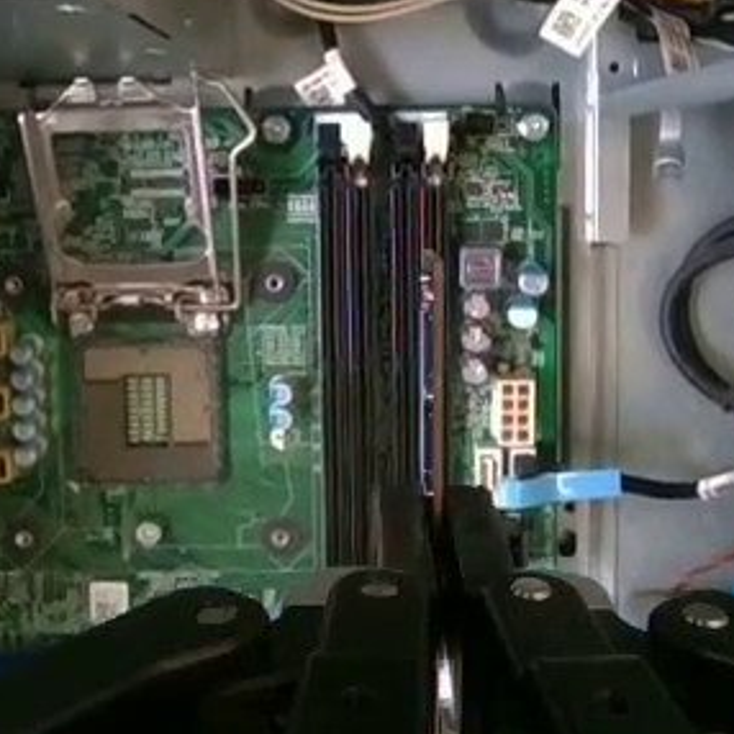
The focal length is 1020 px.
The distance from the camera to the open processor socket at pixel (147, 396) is 29.1 centimetres.
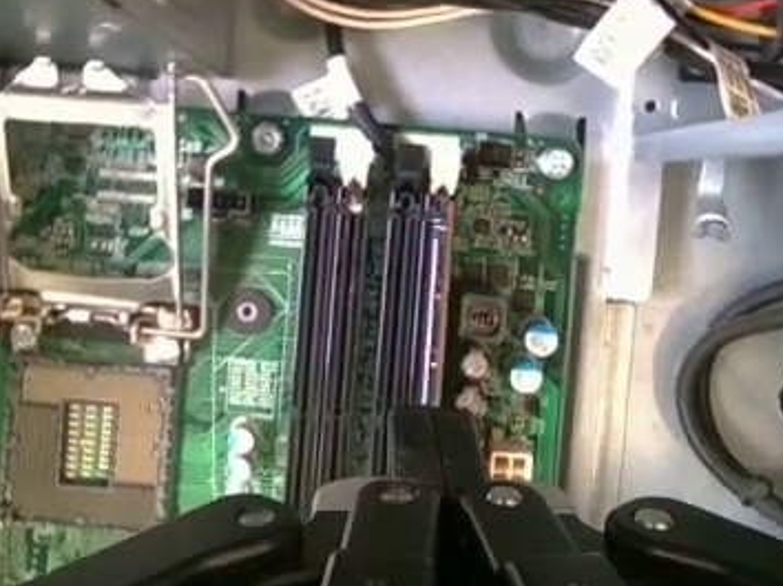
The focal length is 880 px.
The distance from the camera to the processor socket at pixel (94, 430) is 22.0 centimetres.
